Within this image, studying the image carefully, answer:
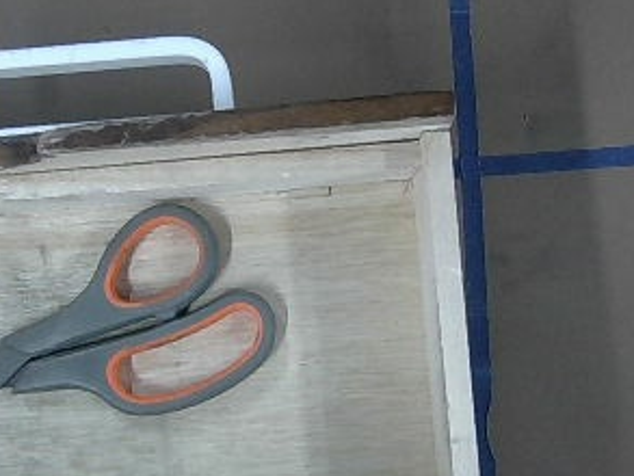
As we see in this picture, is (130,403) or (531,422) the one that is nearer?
(130,403)

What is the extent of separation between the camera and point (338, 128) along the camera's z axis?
332 millimetres

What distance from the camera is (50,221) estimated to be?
15.52 inches

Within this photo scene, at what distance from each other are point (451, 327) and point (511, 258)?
16.9 centimetres

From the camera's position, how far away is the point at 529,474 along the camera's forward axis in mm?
508

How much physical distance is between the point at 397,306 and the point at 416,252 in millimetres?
22

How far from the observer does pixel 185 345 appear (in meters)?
0.39

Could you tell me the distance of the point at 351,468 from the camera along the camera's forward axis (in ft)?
1.27

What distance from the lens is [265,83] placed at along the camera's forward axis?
0.50 metres

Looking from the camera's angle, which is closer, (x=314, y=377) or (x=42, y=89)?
(x=314, y=377)

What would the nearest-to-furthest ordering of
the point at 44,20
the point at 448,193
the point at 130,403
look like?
the point at 448,193 < the point at 130,403 < the point at 44,20

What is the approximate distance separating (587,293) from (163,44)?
256mm

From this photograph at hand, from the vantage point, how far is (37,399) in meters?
0.39

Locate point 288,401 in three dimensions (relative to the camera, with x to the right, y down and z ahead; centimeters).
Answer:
(-1.1, 6.4, 38.9)

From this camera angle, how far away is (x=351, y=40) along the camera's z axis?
496 mm

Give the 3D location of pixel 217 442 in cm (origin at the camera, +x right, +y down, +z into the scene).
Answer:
(-3.9, 8.0, 38.8)

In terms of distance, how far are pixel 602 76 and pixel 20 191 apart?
28.9 centimetres

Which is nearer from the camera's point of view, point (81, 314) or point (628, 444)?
point (81, 314)

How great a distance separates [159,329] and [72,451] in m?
0.06

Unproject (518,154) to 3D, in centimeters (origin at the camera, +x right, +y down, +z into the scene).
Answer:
(9.9, -4.1, 49.9)

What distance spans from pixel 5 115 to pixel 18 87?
0.01m

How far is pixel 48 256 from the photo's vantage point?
0.39 metres

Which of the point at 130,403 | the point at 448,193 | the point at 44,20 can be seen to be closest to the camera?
the point at 448,193
